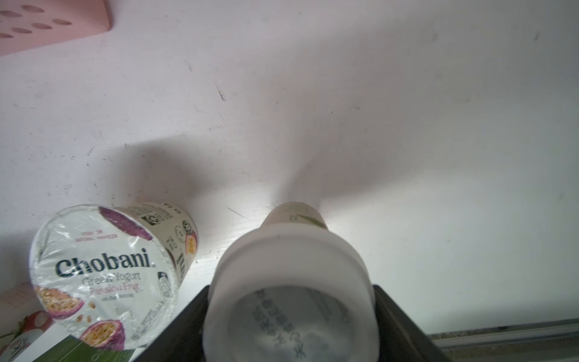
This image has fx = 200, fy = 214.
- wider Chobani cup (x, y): 103,276
